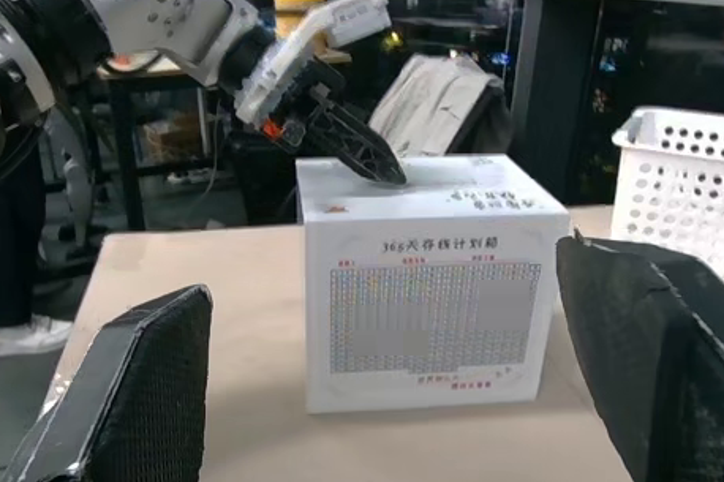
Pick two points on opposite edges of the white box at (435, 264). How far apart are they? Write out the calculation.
Real span ≈ 18.5 cm
Endpoints: (431, 158), (441, 406)
Span in pixels = sqrt((441 - 431)^2 + (406 - 158)^2) = 248 px
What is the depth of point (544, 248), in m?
0.39
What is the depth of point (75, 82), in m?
0.35
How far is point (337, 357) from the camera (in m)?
0.42
